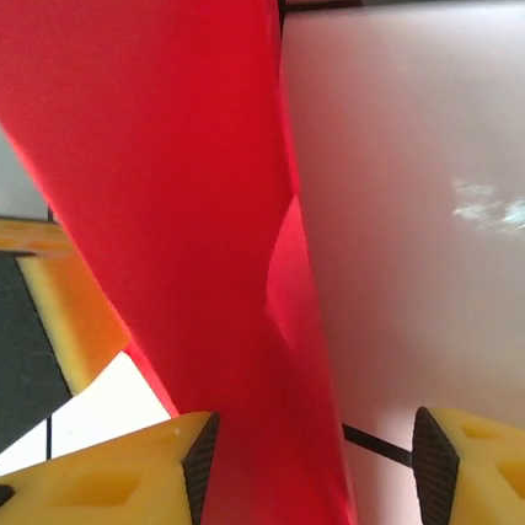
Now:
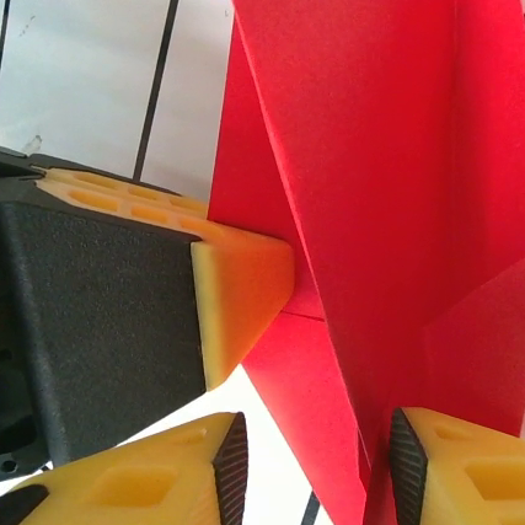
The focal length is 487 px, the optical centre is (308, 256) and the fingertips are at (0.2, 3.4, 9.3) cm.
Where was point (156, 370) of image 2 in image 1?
[15, 382]
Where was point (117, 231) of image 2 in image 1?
out of view
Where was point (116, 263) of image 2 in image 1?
out of view
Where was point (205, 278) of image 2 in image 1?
[42, 289]
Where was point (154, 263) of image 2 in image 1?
out of view
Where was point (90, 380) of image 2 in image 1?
out of view
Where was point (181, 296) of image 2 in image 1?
[21, 310]
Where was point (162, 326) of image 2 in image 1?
[10, 340]
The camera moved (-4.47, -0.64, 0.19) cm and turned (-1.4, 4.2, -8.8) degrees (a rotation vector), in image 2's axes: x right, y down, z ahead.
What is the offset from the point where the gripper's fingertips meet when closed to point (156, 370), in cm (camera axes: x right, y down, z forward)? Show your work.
Same point in image 1: (15, 382)
Lens distortion: small
Corrected for the turn = (15, 382) rotated by (1.4, -4.2, 8.8) degrees = (-50, 324)
Parallax in x = -50 - 156 = -206 px
Pixels from centre = -50 - 308 = -358 px
Depth = (focal length * move right - pixels from centre * move ahead) / parallax = (487 * (-4.47) - (-358) * 0.19) / (-206) = (-2176.89 - (-68.02)) / (-206) = -2108.87 / (-206) = 10.2 cm
Right of the camera = (x - centre x) * depth / focal length = (156 - 308) * 10.2 / 487 = -3.2 cm
Down from the camera = (y - centre y) * depth / focal length = (370 - 256) * 10.2 / 487 = 2.4 cm
Offset = (right, down, depth) - fingertips = (-3.2, 2.4, 10.2) - (0.2, 3.4, 9.3) = (-3.4, -1.0, 0.9) cm
Between the fingers? maybe
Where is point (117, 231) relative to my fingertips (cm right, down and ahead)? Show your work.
Same point in image 1: out of view, so can't triangulate
Depth ≈ 9.1 cm
Right of the camera = (x - centre x) * depth / focal length = (117 - 308) * 9.1 / 487 = -3.6 cm
Down from the camera = (y - centre y) * depth / focal length = (231 - 256) * 9.1 / 487 = -0.5 cm
Offset = (right, down, depth) - fingertips = (-3.6, -0.5, 9.1) - (0.2, 3.4, 9.3) = (-3.8, -3.9, -0.2) cm
Between the fingers? no
